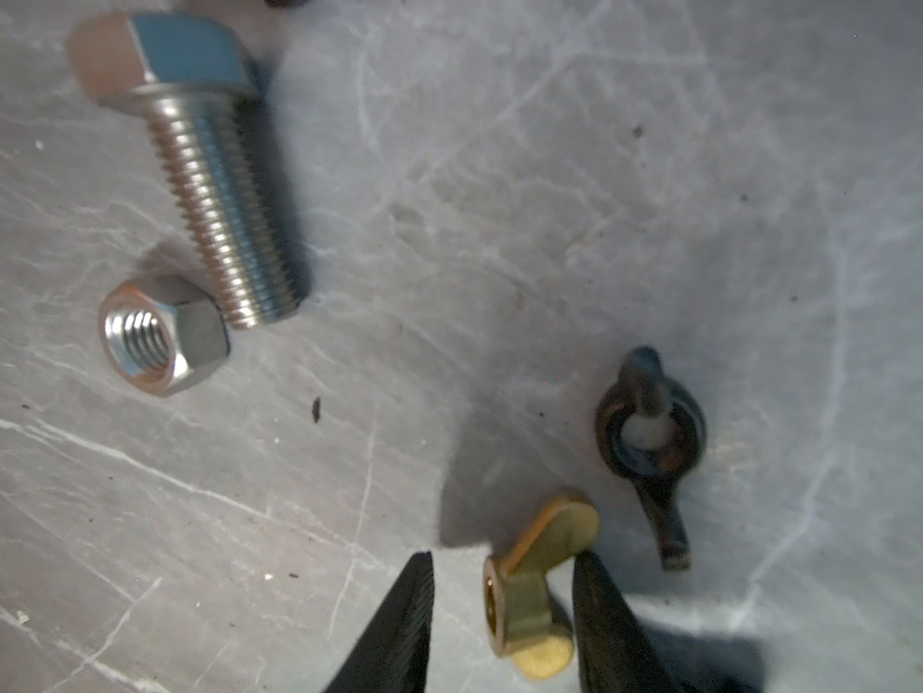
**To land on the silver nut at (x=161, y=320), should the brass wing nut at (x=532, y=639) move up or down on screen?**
up

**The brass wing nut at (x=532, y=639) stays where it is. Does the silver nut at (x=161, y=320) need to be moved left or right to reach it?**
right

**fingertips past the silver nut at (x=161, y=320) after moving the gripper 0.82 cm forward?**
no

